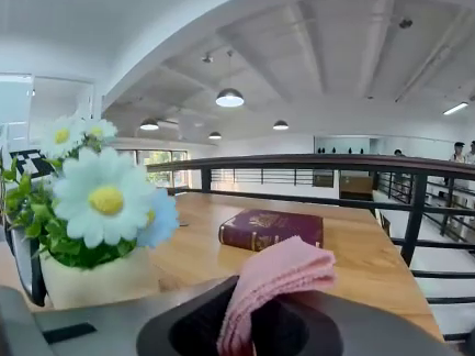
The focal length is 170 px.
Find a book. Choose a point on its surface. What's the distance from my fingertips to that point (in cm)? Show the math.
Where the fingertips would meet: at (237, 276), depth ≈ 10.7 cm
Book: at (270, 229), depth ≈ 34.6 cm
Ahead = object depth - fingertip depth = 34.6 - 10.7 = 23.9 cm
Right of the fingertips ≈ 5.5 cm
Down from the fingertips ≈ 1.3 cm
Straight-line distance = √(ahead² + right² + down²) = √(23.9² + 5.5² + 1.3²) = 24.6 cm
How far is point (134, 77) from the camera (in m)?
1.516
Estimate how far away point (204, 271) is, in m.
0.270
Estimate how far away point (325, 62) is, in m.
3.121
